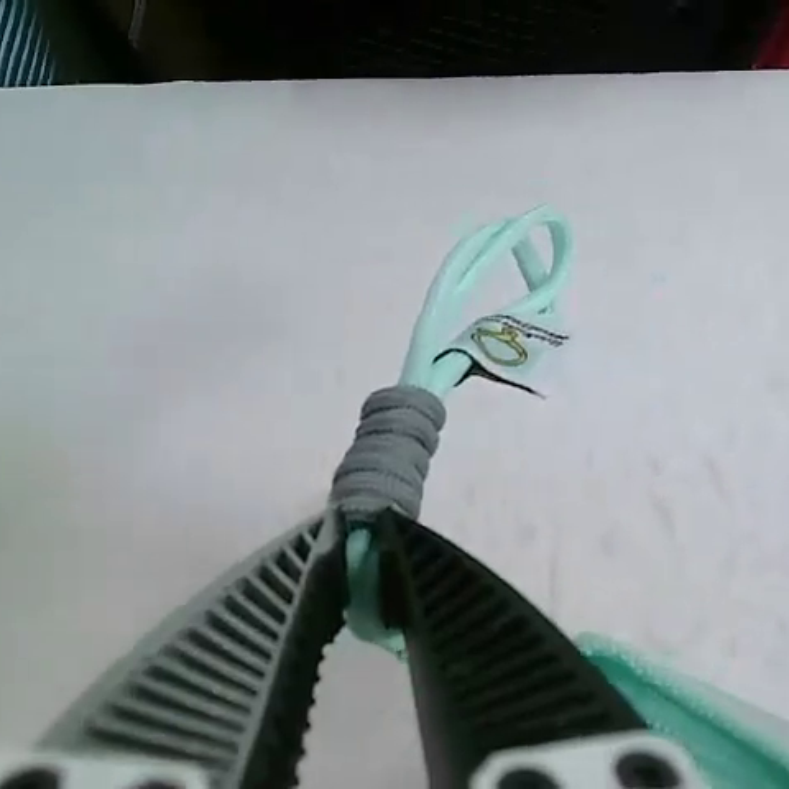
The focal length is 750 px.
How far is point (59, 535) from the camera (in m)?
0.316
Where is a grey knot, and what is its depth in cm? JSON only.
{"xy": [383, 469], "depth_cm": 14.3}
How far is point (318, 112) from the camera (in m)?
0.370
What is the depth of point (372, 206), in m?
0.359
